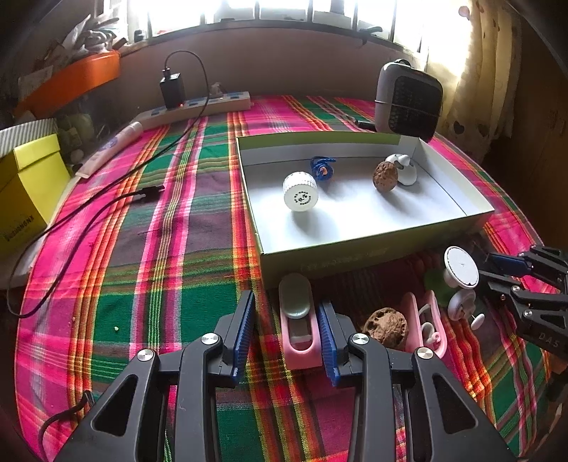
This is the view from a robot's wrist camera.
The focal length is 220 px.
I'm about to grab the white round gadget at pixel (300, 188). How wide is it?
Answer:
Probably around 26 millimeters.
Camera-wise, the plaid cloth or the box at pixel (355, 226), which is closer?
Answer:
Going with the plaid cloth.
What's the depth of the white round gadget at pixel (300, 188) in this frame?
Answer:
Around 158 millimeters.
